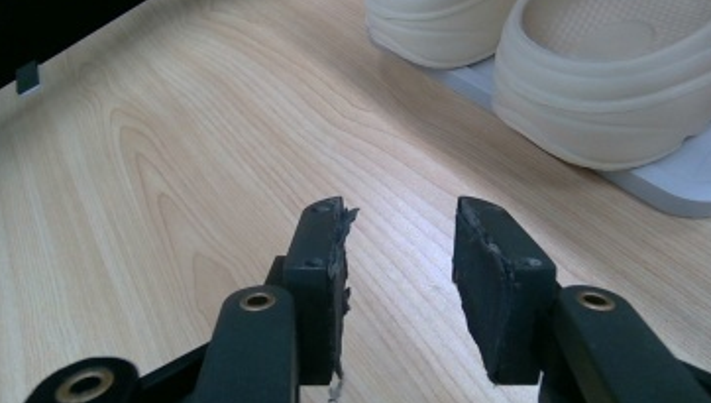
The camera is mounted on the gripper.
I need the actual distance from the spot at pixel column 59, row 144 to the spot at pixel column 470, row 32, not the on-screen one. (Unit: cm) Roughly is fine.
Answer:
31
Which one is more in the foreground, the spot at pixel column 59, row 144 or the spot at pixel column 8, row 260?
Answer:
spot at pixel column 8, row 260
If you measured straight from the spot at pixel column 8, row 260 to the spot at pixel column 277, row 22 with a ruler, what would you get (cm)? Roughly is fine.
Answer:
25
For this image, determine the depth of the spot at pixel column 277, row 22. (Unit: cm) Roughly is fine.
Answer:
35
